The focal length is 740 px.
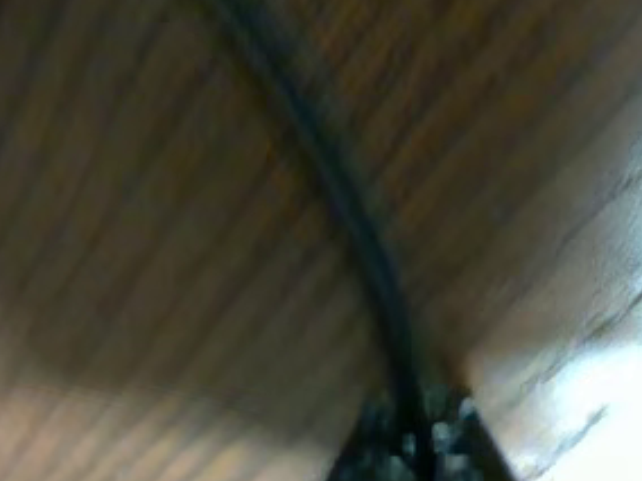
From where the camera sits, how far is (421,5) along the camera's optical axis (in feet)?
0.24

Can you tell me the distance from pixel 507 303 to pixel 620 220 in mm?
17

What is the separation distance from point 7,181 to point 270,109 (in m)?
0.03

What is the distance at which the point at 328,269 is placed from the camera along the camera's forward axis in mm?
89

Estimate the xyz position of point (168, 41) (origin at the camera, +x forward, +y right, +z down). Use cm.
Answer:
(8.0, -1.6, -2.1)

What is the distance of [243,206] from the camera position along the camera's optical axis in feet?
0.29

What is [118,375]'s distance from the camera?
10.2cm

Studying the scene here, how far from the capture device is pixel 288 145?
83 millimetres

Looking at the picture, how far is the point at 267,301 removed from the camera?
92 millimetres

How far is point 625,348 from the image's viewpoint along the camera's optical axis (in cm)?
8.5

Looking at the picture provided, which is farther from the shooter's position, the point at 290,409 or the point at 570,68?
the point at 290,409

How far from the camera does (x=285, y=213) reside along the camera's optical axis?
86mm

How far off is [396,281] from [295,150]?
2.0cm

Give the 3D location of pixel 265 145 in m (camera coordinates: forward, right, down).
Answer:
(0.083, -0.006, -0.011)

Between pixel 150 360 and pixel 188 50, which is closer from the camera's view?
pixel 188 50

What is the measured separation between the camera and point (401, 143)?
80 millimetres

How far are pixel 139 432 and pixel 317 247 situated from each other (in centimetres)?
4.0

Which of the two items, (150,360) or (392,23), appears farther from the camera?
(150,360)

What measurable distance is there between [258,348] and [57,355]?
2.8cm

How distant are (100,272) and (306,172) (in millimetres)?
30

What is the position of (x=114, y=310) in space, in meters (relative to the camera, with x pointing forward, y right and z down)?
(0.098, -0.026, 0.009)
